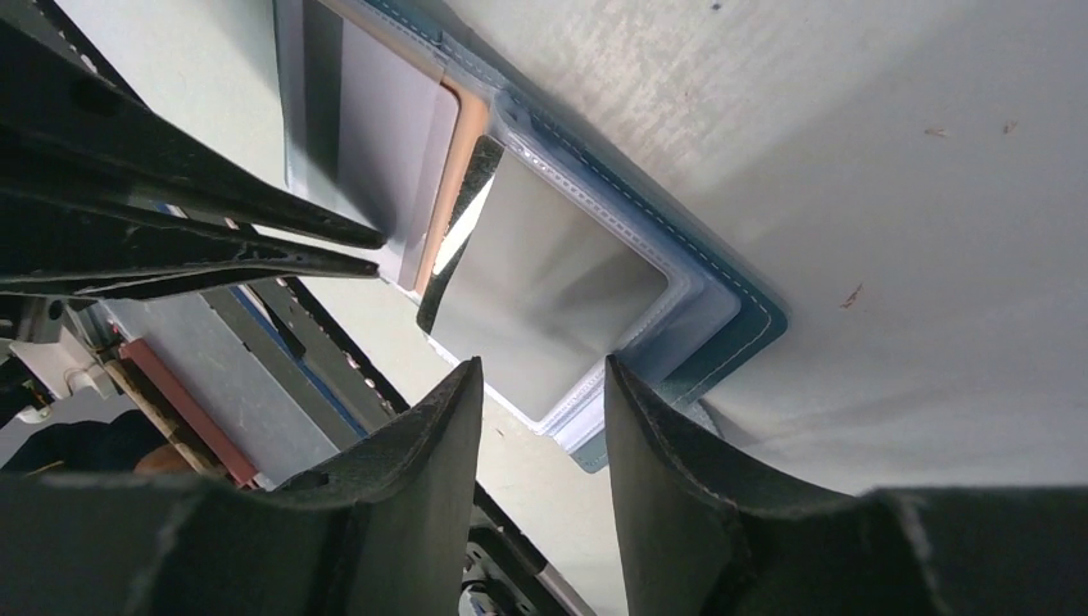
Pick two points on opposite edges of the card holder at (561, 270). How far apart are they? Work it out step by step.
Physical size ≈ 14.8 cm
Edges: (277, 30), (697, 400)
Apparent size = √((697 − 277)² + (400 − 30)²) = 560 px
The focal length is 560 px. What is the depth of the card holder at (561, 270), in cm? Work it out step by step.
Depth = focal length × physical size ÷ apparent size = 560 × 14.8 ÷ 560 = 14.8 cm
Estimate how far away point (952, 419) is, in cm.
10.8
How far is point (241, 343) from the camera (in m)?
0.367
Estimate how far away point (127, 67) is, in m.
0.246
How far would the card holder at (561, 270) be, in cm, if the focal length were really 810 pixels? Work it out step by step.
Depth = focal length × physical size ÷ apparent size = 810 × 14.8 ÷ 560 = 21.4 cm
